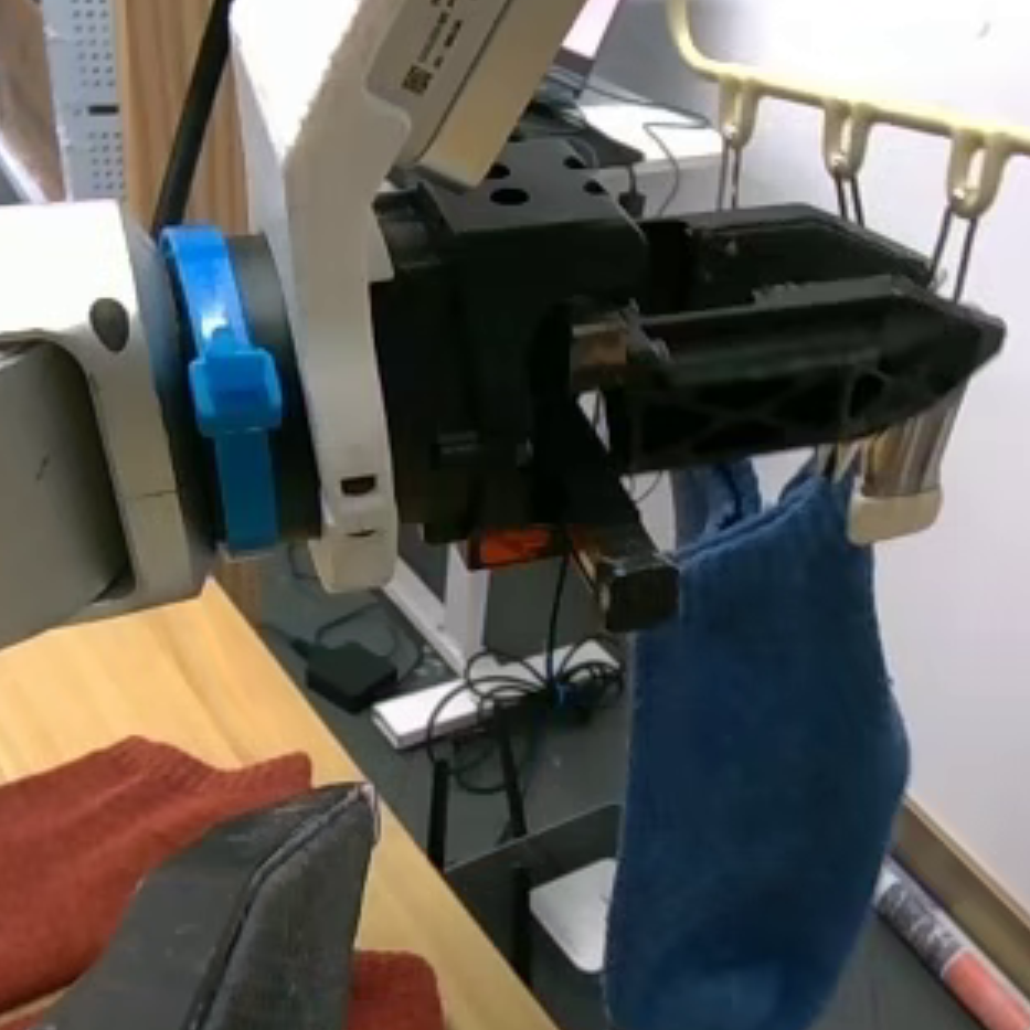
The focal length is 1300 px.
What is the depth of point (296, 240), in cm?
18.0
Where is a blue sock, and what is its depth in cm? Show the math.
Pixel: (770, 733)
Endpoints: (631, 759), (902, 783)
Size in pixels = sqrt((902 - 631)^2 + (783 - 759)^2) = 272 px
Physical size: about 7.2 cm
Depth = focal length * physical size / size in pixels = 1300 * 7.2 / 272 = 34.4 cm
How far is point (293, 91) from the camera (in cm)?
17.1
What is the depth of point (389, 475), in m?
0.20
